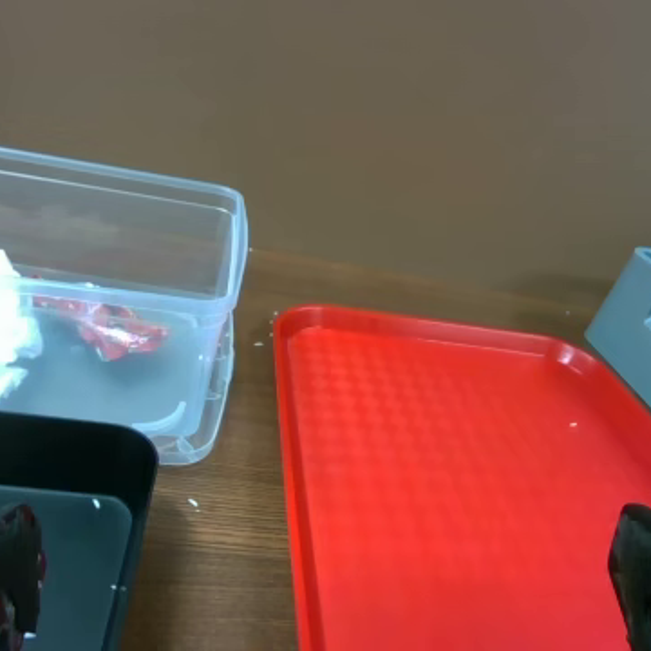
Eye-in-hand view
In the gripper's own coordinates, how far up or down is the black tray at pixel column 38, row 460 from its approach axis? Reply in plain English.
The gripper's vertical error to the black tray at pixel column 38, row 460, expressed in its own frame, is 11.4 cm down.

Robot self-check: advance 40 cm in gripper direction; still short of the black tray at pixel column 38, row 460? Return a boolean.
False

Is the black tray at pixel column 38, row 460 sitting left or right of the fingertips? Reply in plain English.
Horizontally, the black tray at pixel column 38, row 460 is offset from the gripper to the left.

